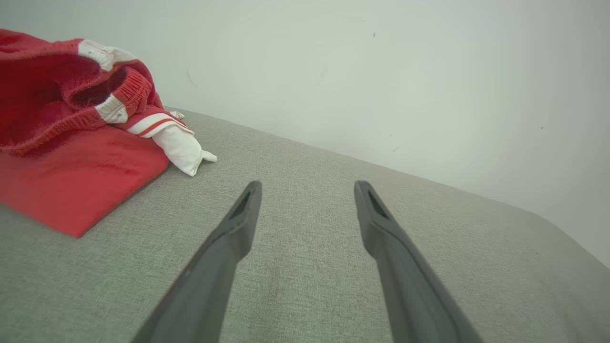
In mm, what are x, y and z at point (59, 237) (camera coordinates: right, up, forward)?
(-180, -54, 162)

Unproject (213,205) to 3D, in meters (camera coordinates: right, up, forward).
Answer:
(-0.088, -0.040, 0.226)

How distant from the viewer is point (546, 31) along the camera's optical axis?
0.50 meters

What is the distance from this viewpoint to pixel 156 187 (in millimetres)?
225

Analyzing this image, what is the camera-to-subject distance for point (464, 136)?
61.5 cm

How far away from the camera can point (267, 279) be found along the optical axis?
7.13 inches

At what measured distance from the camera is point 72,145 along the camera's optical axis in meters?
0.17

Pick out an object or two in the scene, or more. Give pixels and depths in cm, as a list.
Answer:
- garment (71,143): 17.5 cm

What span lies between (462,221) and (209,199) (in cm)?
36.0

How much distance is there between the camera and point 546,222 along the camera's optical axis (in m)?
0.50

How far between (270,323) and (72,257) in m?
0.15

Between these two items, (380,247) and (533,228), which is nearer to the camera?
(380,247)

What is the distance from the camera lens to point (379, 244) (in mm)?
76

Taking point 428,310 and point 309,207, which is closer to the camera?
point 428,310

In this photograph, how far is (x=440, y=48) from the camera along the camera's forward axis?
52.1 cm

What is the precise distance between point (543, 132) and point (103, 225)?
940 mm

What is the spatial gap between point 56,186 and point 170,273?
11.2 centimetres

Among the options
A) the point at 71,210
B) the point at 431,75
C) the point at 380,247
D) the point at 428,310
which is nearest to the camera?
the point at 428,310
